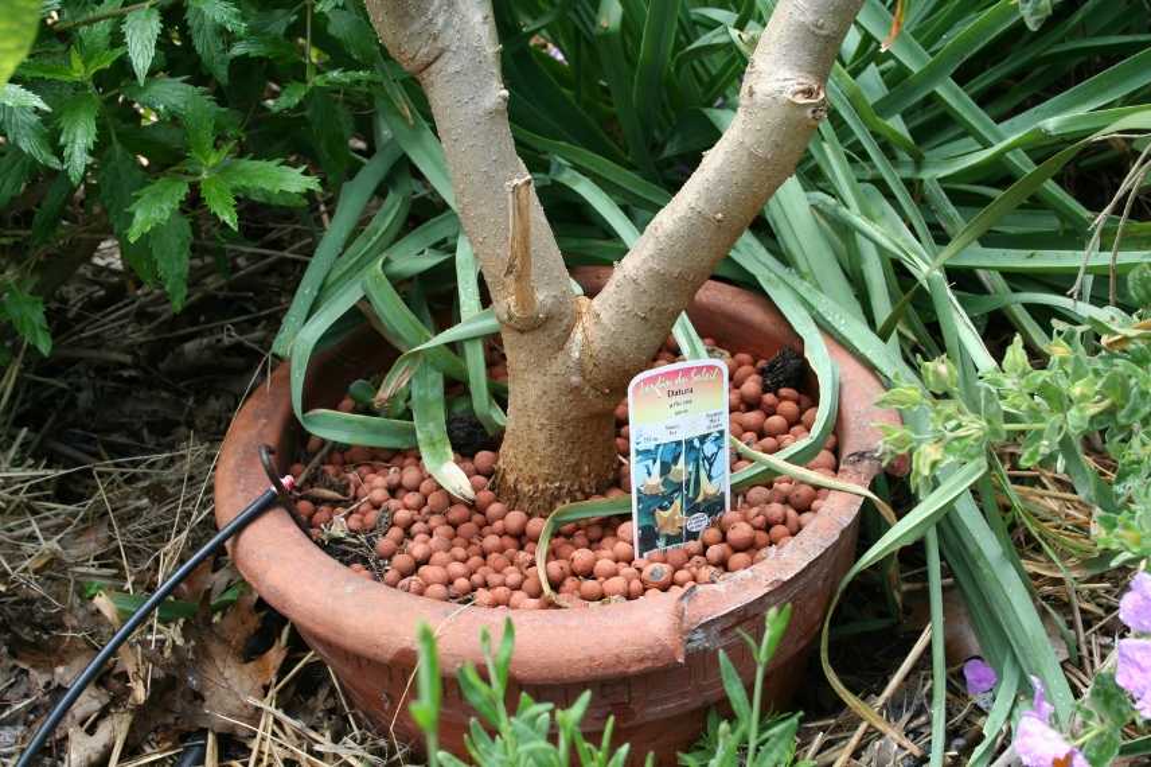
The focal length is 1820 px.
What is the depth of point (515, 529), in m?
1.201
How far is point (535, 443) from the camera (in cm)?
119.2
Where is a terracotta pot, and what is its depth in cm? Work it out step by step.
Position in the image: (554, 646)
Endpoints: (248, 576), (845, 571)
Span in pixels = sqrt((845 - 248)^2 + (576 - 571)^2) = 597 px
Actual span: about 36.0 cm
Depth = focal length * actual span / span in pixels = 1820 * 36.0 / 597 = 109.7 cm
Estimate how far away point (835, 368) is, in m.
1.217
